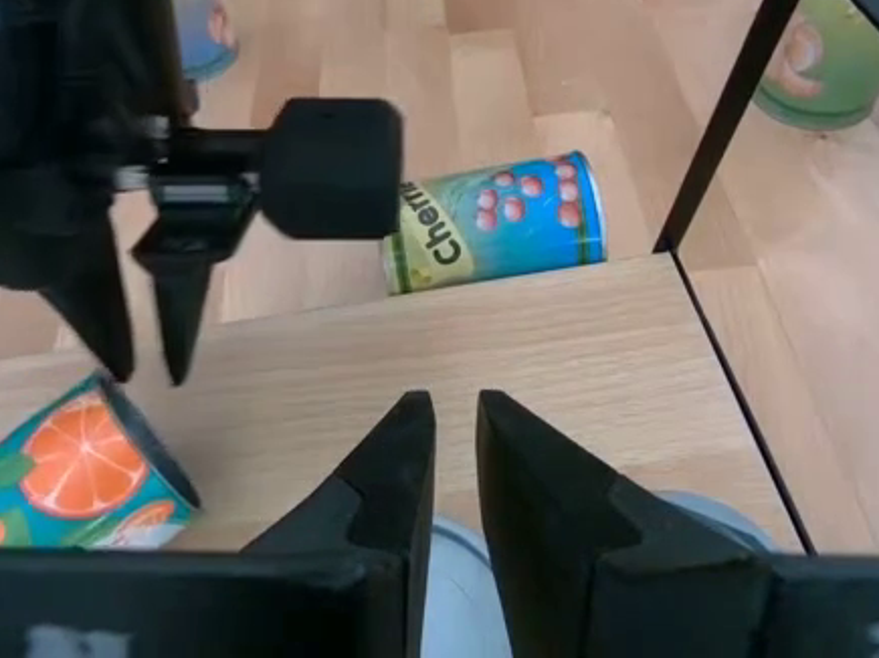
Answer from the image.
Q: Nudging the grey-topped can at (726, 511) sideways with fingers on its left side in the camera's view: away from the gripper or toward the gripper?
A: Away from the gripper.
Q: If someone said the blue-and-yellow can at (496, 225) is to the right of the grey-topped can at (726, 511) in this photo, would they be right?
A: No.
